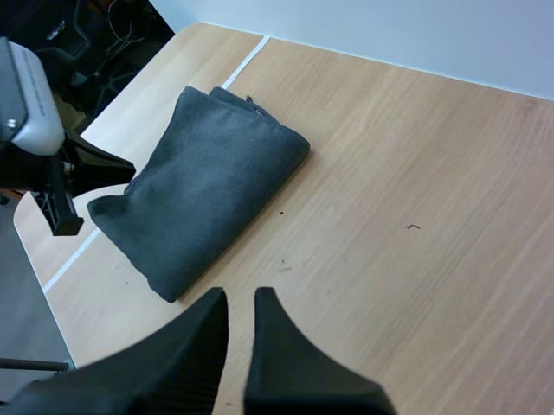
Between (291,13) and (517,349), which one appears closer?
(517,349)

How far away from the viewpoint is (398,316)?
0.241 meters

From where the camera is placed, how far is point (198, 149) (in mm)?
369

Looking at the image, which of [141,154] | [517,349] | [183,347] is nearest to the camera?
[183,347]

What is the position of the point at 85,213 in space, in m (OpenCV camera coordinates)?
(-0.267, 0.004, 0.455)

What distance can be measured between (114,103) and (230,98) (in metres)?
0.293

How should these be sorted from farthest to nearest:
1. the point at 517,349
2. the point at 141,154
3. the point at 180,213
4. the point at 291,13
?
the point at 141,154, the point at 291,13, the point at 180,213, the point at 517,349

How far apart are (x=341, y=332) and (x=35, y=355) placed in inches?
59.63

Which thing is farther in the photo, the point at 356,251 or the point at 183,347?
the point at 356,251

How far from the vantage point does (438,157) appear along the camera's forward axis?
0.284 metres

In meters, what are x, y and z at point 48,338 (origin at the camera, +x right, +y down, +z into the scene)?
(-0.914, 0.504, 1.304)

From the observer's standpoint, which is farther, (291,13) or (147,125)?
(147,125)

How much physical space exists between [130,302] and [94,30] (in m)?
1.754

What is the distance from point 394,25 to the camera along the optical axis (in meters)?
0.310

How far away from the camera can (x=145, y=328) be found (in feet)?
1.067

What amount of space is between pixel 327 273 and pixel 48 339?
1.468 m

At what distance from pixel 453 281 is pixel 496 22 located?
0.634 ft

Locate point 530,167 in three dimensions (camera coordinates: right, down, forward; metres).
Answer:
(0.188, -0.033, 0.250)

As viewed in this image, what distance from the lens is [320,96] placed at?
1.228 feet

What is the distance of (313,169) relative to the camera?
0.332 metres

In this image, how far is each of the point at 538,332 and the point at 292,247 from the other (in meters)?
0.182

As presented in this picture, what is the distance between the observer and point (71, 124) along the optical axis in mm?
2061

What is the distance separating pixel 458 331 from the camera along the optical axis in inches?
8.71
